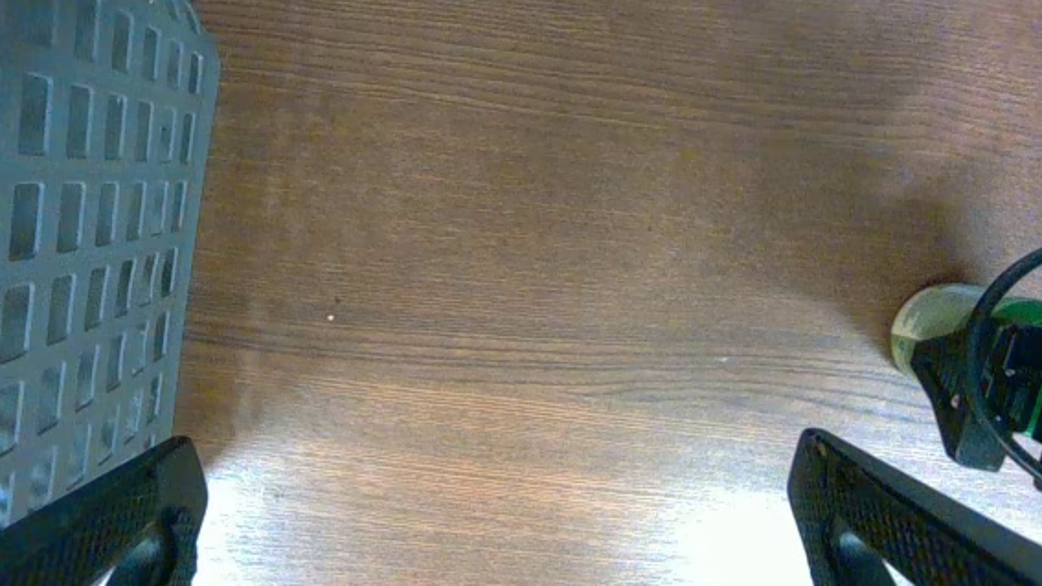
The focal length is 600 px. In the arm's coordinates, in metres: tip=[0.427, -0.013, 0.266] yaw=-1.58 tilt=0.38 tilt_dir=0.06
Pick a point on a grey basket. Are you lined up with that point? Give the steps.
Grey basket: pixel (65, 54)
Where the gripper would land: (512, 277)
Error right in the picture ≈ -0.161 m
Error up in the picture ≈ 0.096 m
Picture right, in the arm's axes = (cos(yaw), sin(yaw)) = (cos(-1.58), sin(-1.58)) = (-0.009, -1.000)
Picture up, in the arm's axes = (-sin(yaw), cos(yaw)) = (1.000, -0.009)
Move = error right × picture right + error up × picture up = -0.161 × (-0.009, -1.000) + 0.096 × (1.000, -0.009) = (0.097, 0.160) m
Goal = tip + move = (0.427, -0.013) + (0.097, 0.160) = (0.524, 0.147) m
Distance to move = √(0.097² + 0.160²) = 0.187 m
Lined up (within 0.02 m)? 0.187 ≥ 0.02, so no
